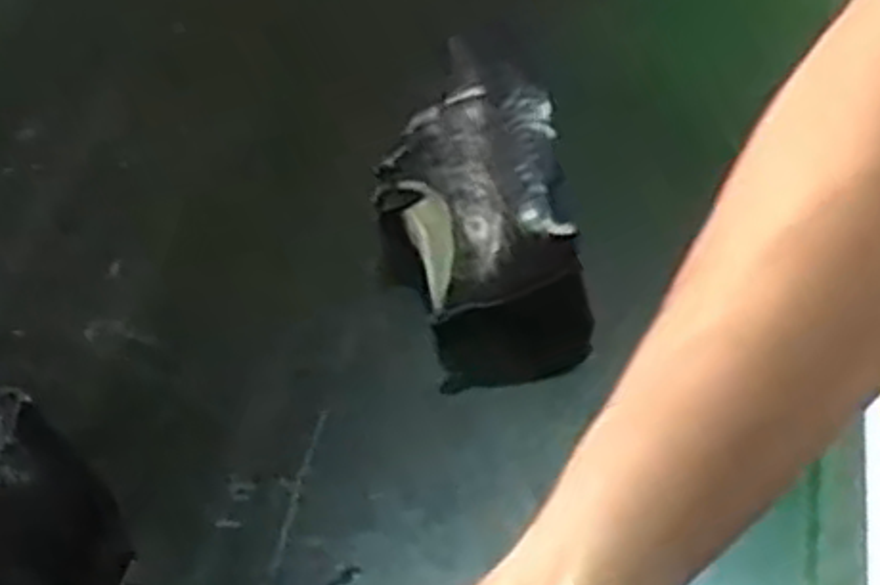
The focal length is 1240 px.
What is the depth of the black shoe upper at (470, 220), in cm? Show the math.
Endpoints: (454, 91), (517, 385)
Actual span ≈ 18.2 cm
Span in the image = √((517 - 454)² + (385 - 91)²) = 301 px
Depth = focal length × actual span / span in the image = 1240 × 18.2 / 301 = 75.0 cm
